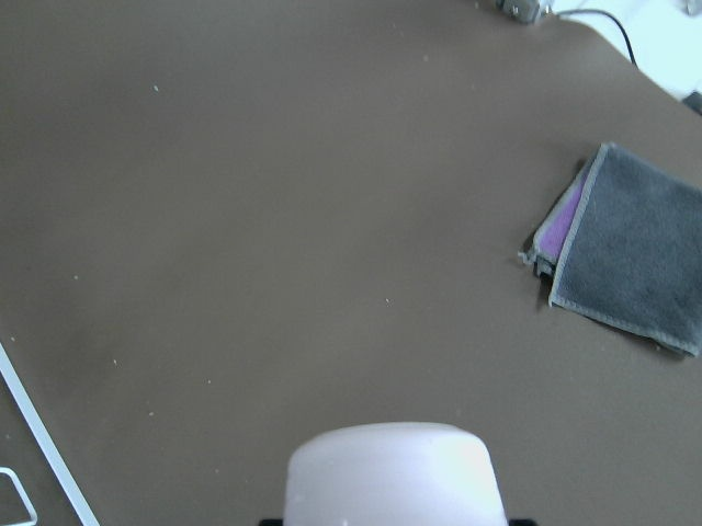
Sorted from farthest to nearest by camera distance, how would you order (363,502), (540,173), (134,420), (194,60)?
(194,60), (540,173), (134,420), (363,502)

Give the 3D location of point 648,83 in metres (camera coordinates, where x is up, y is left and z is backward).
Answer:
(0.148, -0.247, -0.422)

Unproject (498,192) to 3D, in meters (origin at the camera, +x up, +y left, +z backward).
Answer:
(0.055, -0.116, -0.401)

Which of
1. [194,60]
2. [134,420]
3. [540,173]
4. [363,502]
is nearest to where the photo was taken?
[363,502]

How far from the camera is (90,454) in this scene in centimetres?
35.9

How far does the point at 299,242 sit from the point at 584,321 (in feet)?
0.718

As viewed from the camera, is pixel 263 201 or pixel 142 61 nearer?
pixel 263 201

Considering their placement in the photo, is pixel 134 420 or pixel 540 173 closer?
pixel 134 420

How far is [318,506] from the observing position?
0.118m

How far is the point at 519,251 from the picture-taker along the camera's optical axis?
1.261 feet

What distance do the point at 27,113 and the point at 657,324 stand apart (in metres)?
0.546

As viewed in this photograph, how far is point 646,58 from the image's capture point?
546 mm

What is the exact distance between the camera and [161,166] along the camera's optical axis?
430mm

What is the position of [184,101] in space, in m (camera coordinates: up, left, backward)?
(0.142, 0.148, -0.450)

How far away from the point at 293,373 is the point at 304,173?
16.2 cm

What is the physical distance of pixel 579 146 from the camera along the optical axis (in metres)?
0.409

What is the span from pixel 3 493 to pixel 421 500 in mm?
374

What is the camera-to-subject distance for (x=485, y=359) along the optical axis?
1.186 feet

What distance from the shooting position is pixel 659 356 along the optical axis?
13.96 inches

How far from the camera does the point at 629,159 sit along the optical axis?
15.30 inches

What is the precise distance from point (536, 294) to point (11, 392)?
0.396 m

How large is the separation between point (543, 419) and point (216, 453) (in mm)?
227
